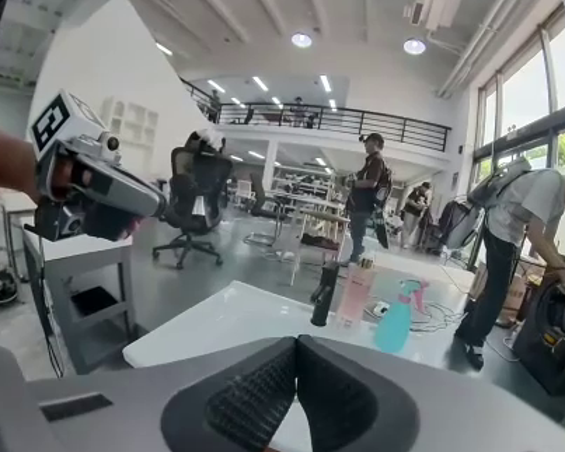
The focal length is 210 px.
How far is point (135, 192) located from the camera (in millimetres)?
169

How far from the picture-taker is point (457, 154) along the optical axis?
4.57 meters

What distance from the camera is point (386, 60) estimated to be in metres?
5.56

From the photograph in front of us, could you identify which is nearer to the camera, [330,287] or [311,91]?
[330,287]

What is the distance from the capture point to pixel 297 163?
8219 mm

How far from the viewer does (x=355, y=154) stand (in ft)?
21.10

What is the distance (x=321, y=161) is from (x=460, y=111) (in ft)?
15.89

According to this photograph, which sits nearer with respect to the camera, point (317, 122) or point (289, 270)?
point (289, 270)

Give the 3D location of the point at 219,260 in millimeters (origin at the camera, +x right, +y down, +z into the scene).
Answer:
(-659, 363, 2160)

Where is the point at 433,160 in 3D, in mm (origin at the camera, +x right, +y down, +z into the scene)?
(4549, -2035, 5414)

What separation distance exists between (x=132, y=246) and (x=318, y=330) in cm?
238.6

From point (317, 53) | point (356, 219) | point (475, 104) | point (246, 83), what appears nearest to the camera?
point (356, 219)

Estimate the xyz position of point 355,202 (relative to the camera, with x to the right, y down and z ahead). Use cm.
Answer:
(80.7, -26.8, 226.8)

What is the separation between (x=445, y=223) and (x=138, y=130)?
22.308 feet

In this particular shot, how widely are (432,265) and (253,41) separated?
9.33m

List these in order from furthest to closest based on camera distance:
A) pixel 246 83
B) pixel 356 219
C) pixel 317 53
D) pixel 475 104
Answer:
1. pixel 246 83
2. pixel 317 53
3. pixel 475 104
4. pixel 356 219

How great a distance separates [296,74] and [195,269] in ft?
24.51

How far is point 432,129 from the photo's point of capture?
5.50 metres

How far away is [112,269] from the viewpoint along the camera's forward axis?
1.60m

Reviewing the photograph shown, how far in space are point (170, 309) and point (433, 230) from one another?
599.6cm

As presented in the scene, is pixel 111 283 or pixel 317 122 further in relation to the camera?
pixel 317 122

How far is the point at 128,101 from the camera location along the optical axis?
10.270 feet

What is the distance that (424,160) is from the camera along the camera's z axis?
18.129 feet
